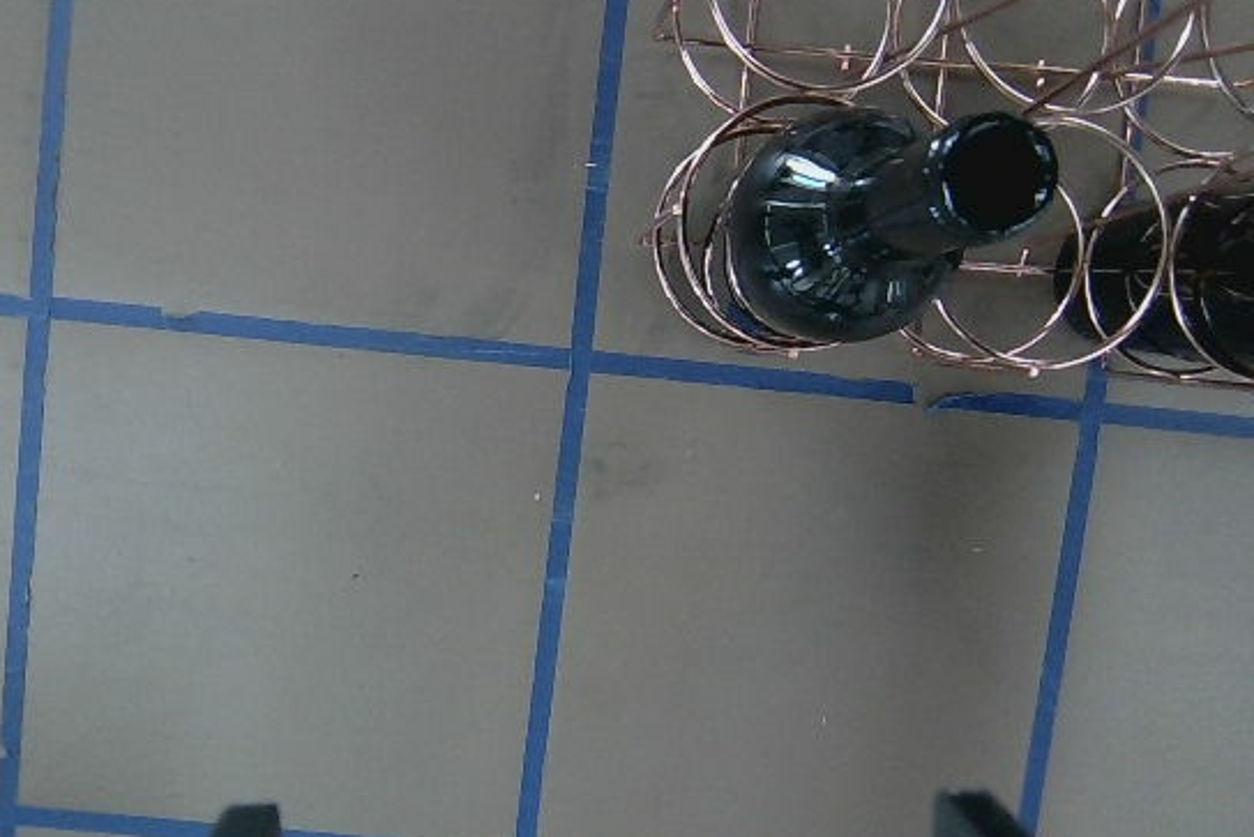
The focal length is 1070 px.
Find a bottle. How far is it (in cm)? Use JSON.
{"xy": [856, 213], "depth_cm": 28.4}
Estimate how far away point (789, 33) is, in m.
0.474
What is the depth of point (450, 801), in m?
0.504
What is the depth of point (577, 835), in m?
0.507
